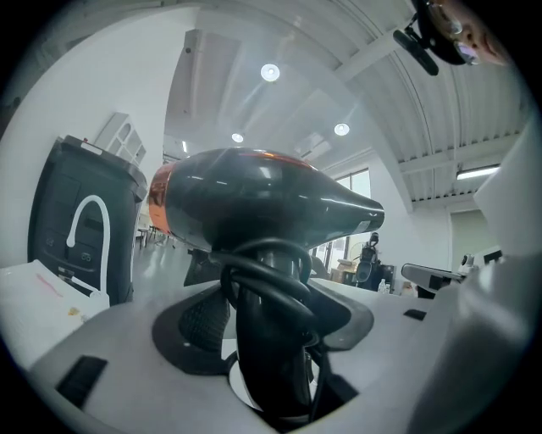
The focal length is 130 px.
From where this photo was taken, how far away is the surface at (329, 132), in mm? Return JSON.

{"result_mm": 4224}

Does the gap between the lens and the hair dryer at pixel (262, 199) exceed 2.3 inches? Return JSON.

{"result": true}

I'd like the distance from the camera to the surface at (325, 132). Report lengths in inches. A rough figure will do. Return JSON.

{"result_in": 170}

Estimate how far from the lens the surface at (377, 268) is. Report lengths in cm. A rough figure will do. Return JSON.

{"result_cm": 241}

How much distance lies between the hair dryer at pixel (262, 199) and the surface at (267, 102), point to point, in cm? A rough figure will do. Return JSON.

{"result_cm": 575}

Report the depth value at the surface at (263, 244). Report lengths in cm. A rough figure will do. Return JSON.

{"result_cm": 8}

